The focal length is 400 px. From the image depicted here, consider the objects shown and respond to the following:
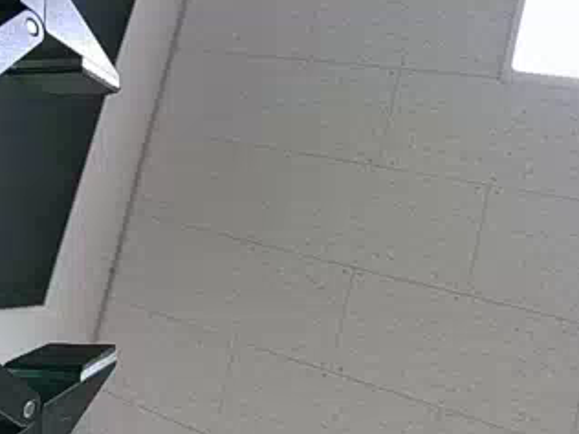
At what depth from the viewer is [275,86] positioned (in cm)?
125.2

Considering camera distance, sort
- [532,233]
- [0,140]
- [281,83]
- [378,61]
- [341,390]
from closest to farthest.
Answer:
[0,140], [532,233], [341,390], [378,61], [281,83]

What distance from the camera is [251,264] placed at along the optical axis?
1201mm

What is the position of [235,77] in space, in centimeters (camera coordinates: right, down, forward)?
(-17.6, -45.5, 130.0)

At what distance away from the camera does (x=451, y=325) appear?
39.95 inches

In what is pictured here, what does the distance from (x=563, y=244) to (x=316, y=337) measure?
0.685m

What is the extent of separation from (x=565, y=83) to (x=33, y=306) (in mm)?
1529

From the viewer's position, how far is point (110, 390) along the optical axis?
4.230 feet

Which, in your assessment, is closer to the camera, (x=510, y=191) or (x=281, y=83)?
(x=510, y=191)

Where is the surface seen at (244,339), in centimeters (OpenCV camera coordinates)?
(-13.3, 36.5, 117.7)

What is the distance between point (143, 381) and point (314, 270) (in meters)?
0.660

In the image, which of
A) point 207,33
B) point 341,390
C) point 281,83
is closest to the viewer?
point 341,390

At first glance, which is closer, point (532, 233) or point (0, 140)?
point (0, 140)

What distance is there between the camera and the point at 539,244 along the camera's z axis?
976 mm

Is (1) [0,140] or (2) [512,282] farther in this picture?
(2) [512,282]

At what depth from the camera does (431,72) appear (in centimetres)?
111.2

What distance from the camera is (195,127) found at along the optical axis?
1.320m

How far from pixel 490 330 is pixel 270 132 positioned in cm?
83.3

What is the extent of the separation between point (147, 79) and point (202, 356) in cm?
90.3

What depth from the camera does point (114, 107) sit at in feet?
3.948

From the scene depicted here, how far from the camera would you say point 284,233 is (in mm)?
1181

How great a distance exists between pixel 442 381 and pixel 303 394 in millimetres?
378

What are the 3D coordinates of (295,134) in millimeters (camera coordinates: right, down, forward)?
(20, -252, 1212)
